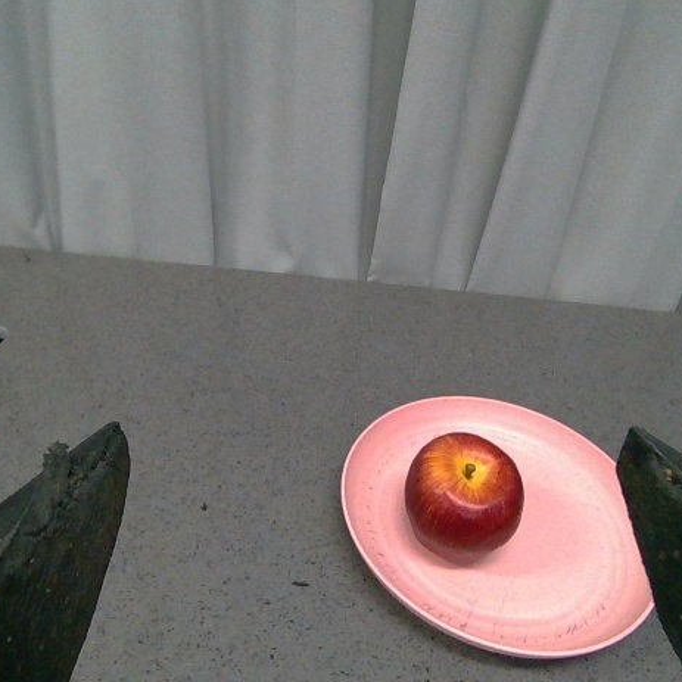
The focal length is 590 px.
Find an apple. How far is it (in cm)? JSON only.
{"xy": [464, 489], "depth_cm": 37.8}
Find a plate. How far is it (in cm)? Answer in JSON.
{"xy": [561, 592], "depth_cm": 39.1}
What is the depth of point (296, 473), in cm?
47.5
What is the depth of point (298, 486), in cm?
46.4
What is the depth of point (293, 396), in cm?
55.7
